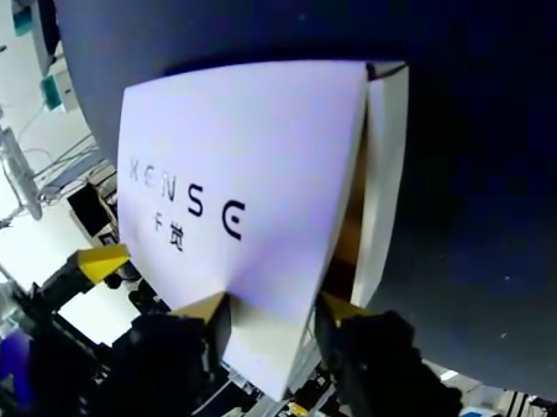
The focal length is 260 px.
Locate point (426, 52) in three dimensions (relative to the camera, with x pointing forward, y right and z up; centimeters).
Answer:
(7.4, 5.8, 5.9)

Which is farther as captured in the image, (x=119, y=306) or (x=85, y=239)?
(x=119, y=306)

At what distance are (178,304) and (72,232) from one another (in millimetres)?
3269

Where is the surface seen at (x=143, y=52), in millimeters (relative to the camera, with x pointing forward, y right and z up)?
(187, -126, 146)

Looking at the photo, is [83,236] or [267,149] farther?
[83,236]

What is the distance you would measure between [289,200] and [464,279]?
12.1 cm

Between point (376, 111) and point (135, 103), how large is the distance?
174mm

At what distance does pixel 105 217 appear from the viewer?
5.367 ft

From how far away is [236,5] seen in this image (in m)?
0.109

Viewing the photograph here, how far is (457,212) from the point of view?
0.344 feet

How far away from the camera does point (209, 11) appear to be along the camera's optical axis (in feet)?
0.396

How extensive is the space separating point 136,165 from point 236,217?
112mm

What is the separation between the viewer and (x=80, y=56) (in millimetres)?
312

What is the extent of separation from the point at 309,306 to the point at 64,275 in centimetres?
16.9

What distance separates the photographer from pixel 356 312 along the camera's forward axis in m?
0.086

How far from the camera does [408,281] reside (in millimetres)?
153

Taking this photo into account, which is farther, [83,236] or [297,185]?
[83,236]

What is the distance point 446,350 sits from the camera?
0.543ft

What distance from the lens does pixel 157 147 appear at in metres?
0.143

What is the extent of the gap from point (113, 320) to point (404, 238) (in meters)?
3.972

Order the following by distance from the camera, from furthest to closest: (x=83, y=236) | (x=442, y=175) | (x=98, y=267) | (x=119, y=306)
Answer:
(x=119, y=306), (x=83, y=236), (x=98, y=267), (x=442, y=175)

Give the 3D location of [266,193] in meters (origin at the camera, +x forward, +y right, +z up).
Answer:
(0.095, -0.005, 0.006)

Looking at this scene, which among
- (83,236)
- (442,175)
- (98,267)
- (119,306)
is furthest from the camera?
(119,306)
